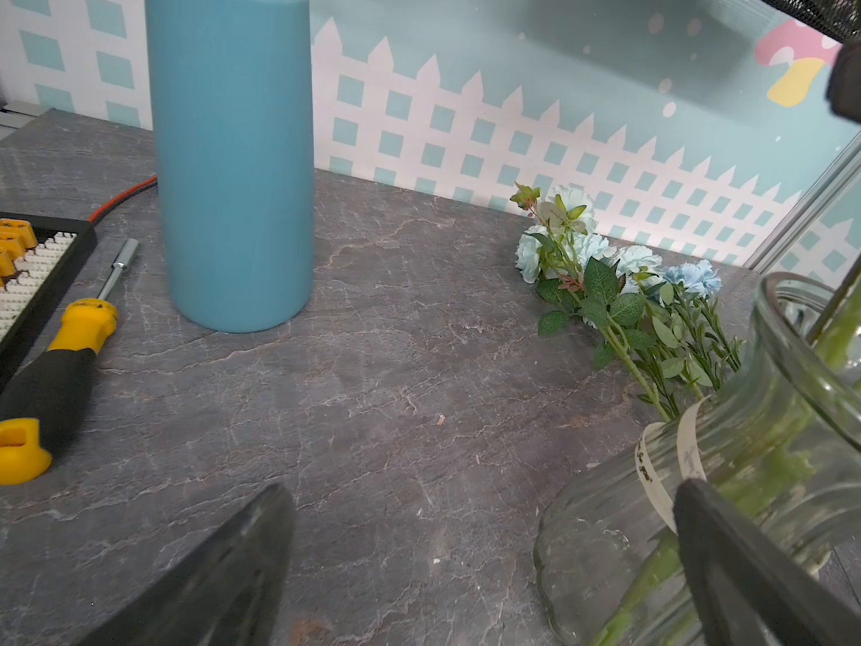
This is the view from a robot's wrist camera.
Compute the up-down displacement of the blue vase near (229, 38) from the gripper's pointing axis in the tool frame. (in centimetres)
10.1 cm up relative to the gripper axis.
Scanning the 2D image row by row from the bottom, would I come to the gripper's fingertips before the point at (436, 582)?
No.
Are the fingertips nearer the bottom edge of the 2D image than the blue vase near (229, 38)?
Yes.
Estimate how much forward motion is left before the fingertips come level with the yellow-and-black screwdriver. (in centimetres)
8.9 cm ahead.
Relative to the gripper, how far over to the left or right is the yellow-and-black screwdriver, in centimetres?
Maybe 22.4 cm left.
